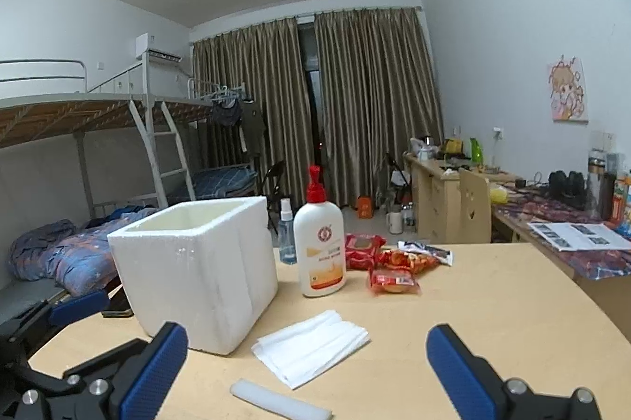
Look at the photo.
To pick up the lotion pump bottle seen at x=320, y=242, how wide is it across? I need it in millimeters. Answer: 76
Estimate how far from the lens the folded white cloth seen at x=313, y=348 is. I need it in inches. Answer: 12.9
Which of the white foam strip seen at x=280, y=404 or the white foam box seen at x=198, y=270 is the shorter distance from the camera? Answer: white foam strip
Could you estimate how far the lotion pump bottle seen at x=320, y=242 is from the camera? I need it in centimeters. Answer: 41.7
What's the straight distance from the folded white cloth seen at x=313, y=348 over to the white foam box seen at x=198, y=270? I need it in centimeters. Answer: 16.0
